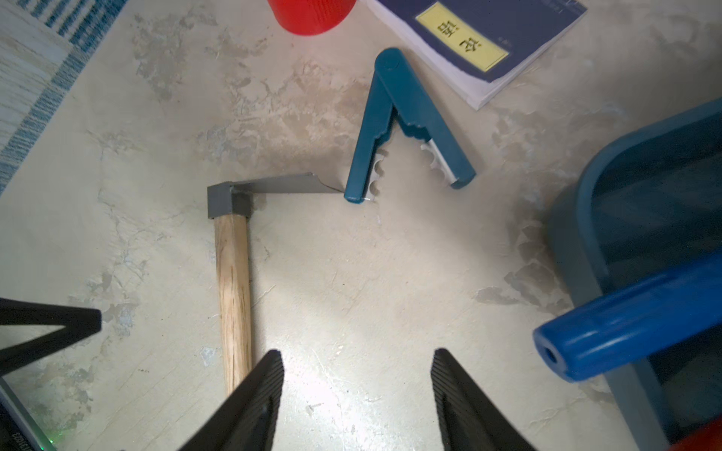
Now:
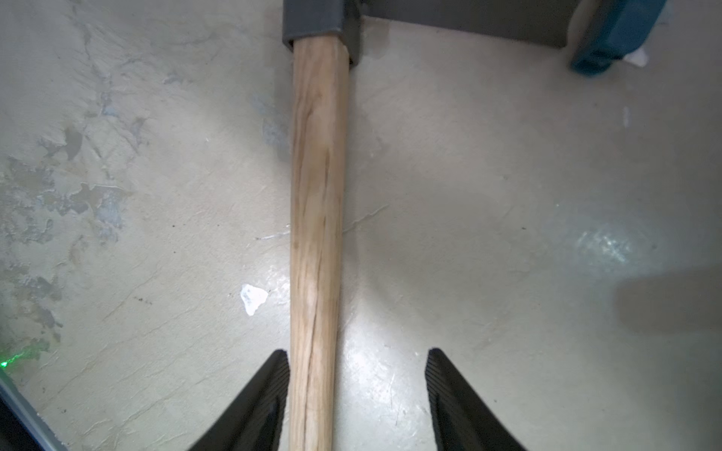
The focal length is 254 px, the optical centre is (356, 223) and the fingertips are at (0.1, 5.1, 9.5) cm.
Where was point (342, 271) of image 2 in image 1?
[254, 327]
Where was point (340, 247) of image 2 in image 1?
[249, 313]
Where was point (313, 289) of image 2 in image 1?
[231, 339]
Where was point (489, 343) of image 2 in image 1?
[337, 355]
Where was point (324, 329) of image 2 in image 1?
[239, 362]
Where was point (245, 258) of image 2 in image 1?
[202, 330]
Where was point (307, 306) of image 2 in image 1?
[229, 350]
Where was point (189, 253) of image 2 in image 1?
[171, 334]
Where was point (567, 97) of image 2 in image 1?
[350, 214]
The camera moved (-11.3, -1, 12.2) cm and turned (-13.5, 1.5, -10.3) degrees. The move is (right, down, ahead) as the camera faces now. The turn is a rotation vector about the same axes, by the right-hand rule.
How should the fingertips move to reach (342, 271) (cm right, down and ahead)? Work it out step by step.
Match in image 1: (254, 327)
Lens distortion: small
Without the rotation = (254, 327) rotated by (13.5, -1.5, 10.3) degrees = (241, 244)
Parallax in x = 241 − 342 = -101 px
Pixels from centre = 241 − 356 = -115 px
Depth = (focal length × move right − pixels from centre × move ahead) ÷ parallax = (254 × (-11.3) − (-115) × 12.2) ÷ (-101) = (-2870.2 − (-1403)) ÷ (-101) = -1467.2 ÷ (-101) = 14.5 cm
Right of the camera ≈ -0.8 cm
Down from the camera ≈ 2.6 cm
From the fingertips = (right, down, depth) − fingertips = (-0.8, 2.6, 14.5) − (0.1, 5.1, 9.5) = (-0.9, -2.5, 5.0) cm
Would the fingertips close on that exact spot? no
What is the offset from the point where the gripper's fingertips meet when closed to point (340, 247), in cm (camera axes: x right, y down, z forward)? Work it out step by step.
Match in image 1: (249, 313)
Lens distortion: small
Without the rotation = (249, 313) rotated by (13.5, -1.5, 10.3) degrees = (237, 231)
Parallax in x = 237 − 340 = -103 px
Pixels from centre = 237 − 356 = -119 px
Depth = (focal length × move right − pixels from centre × move ahead) ÷ parallax = (254 × (-11.3) − (-119) × 12.2) ÷ (-103) = (-2870.2 − (-1451.8)) ÷ (-103) = -1418.4 ÷ (-103) = 13.8 cm
Right of the camera = (x − centre x) × depth ÷ focal length = (340 − 356) × 13.8 ÷ 254 = -0.9 cm
Down from the camera = (y − centre y) × depth ÷ focal length = (247 − 223) × 13.8 ÷ 254 = 1.3 cm
From the fingertips = (right, down, depth) − fingertips = (-0.9, 1.3, 13.8) − (0.1, 5.1, 9.5) = (-1.0, -3.8, 4.3) cm
Would the fingertips close on that exact spot? no
